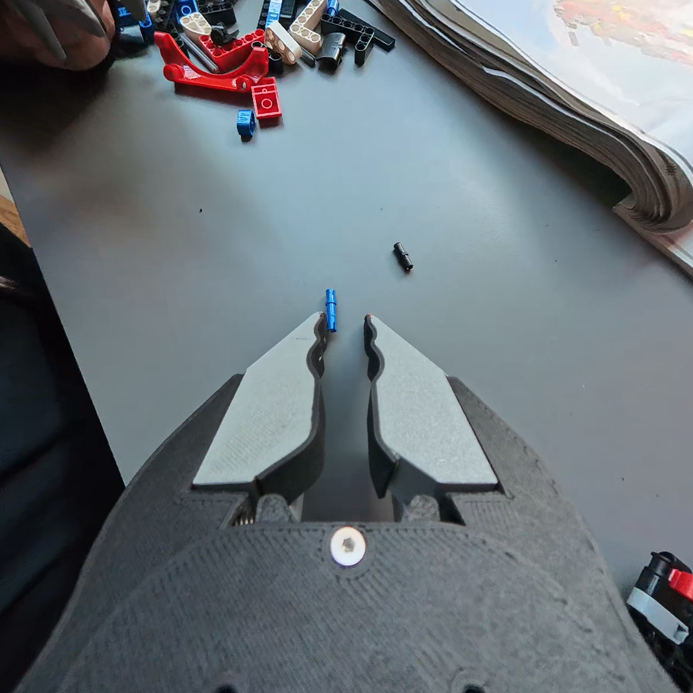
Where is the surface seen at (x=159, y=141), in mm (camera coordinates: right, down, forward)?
(-117, -128, 181)

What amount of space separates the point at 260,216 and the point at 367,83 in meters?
0.122

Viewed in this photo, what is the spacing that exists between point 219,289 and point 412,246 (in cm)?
11.1

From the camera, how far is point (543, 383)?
0.149 m

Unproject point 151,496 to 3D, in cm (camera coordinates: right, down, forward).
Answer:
(-4.1, 3.1, 6.1)

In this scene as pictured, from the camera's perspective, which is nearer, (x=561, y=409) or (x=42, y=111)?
(x=561, y=409)

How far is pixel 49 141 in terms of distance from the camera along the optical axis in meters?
0.180

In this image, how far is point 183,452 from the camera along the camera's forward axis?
7.0cm

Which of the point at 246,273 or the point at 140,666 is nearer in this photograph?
the point at 140,666

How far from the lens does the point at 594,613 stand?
0.046 m

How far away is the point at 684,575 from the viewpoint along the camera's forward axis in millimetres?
112

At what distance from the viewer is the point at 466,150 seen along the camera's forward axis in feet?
0.604

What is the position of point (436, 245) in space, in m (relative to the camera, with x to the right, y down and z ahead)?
(0.052, -0.058, 0.168)

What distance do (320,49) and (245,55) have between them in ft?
0.166

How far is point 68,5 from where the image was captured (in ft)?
0.291

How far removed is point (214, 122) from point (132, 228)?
87 millimetres

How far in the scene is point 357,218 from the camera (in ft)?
0.561

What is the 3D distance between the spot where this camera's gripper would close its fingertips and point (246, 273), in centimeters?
6.2

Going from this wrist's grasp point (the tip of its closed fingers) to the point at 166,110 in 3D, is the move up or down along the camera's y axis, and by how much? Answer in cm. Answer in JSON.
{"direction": "up", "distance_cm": 13.8}

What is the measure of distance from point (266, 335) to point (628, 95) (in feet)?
0.787

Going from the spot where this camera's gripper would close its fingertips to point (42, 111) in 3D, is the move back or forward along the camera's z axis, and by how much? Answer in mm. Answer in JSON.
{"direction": "forward", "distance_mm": 32}

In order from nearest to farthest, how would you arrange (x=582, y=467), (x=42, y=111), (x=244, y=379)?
(x=244, y=379) < (x=582, y=467) < (x=42, y=111)

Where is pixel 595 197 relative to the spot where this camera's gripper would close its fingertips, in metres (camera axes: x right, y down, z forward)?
(0.152, -0.077, 0.024)

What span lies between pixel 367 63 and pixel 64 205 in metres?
0.214

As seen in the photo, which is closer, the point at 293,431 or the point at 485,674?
the point at 485,674

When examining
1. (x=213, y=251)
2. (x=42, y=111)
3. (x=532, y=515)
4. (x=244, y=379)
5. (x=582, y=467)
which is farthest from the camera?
(x=42, y=111)

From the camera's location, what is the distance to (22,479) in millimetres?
128
